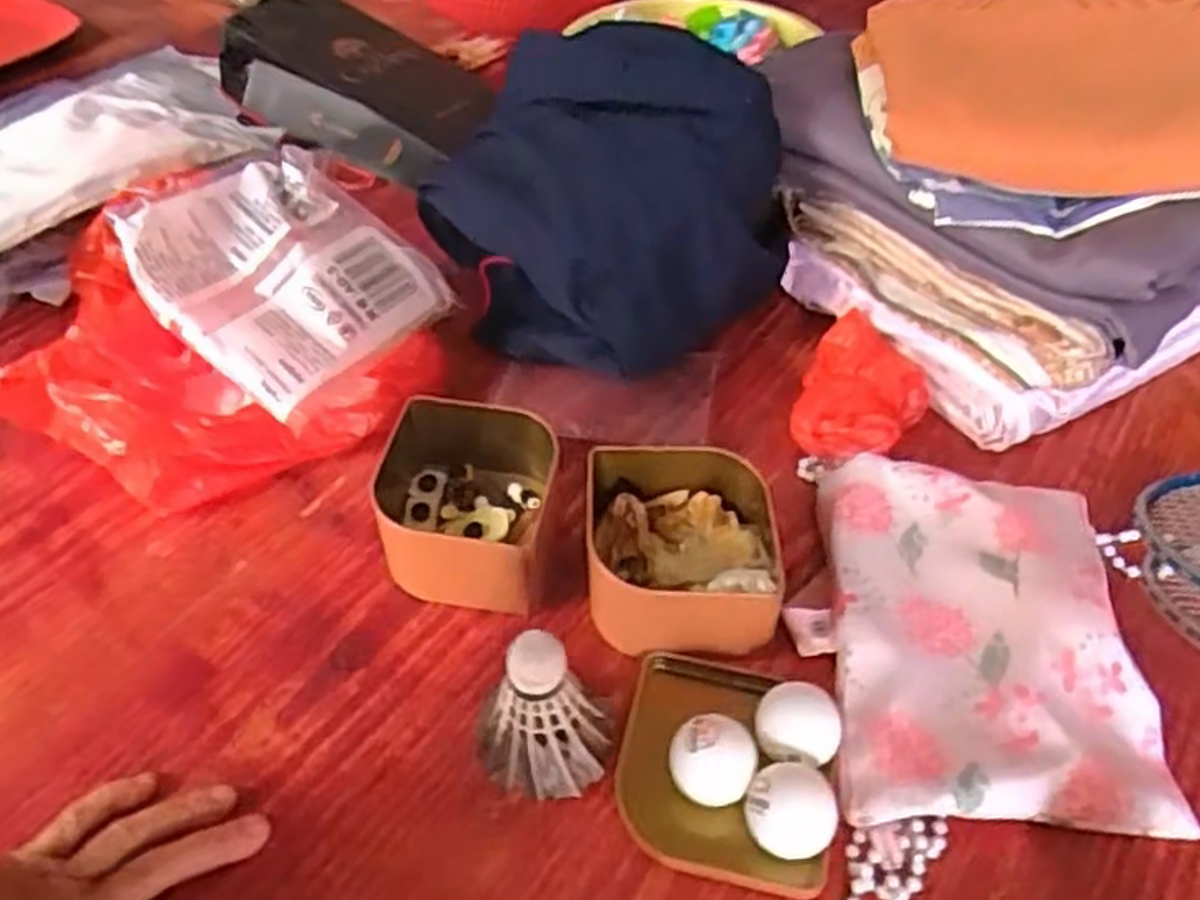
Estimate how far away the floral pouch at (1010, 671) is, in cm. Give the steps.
Edge pixels: (843, 809), (1193, 809)
Real size ≈ 18.1 cm
Apparent size = 1193 - 843 = 350 px
Focal length ≈ 990 px
Depth = focal length * real size / apparent size = 990 * 18.1 / 350 = 51.2 cm
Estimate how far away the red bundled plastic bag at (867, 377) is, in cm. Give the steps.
Edge pixels: (898, 349), (801, 454)
Real size ≈ 9.2 cm
Apparent size = sqrt((898 - 801)^2 + (454 - 349)^2) = 143 px
Depth = focal length * real size / apparent size = 990 * 9.2 / 143 = 63.7 cm
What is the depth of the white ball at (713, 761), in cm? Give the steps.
Edge pixels: (713, 713), (713, 809)
Real size ≈ 4.5 cm
Apparent size = 809 - 713 = 96 px
Depth = focal length * real size / apparent size = 990 * 4.5 / 96 = 46.4 cm
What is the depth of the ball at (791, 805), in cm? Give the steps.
Edge pixels: (791, 761), (791, 862)
Real size ≈ 4.6 cm
Apparent size = 862 - 761 = 101 px
Depth = focal length * real size / apparent size = 990 * 4.6 / 101 = 45.1 cm
